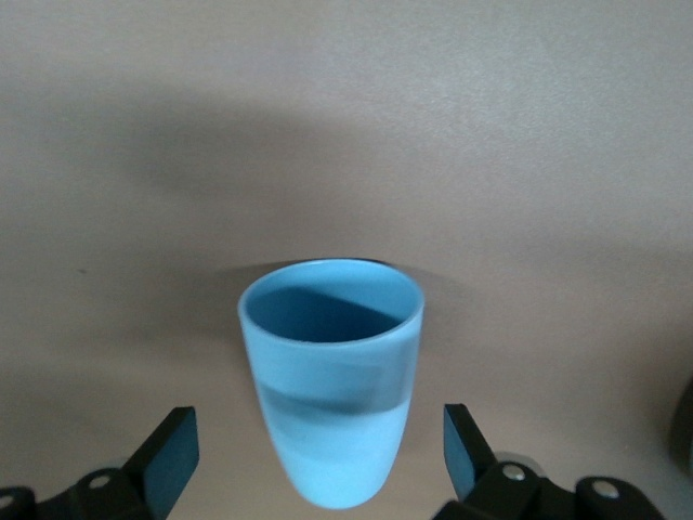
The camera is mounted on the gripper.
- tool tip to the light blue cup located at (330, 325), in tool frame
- right: 0.1 inches, up: 0.7 inches, forward: 2.5 inches
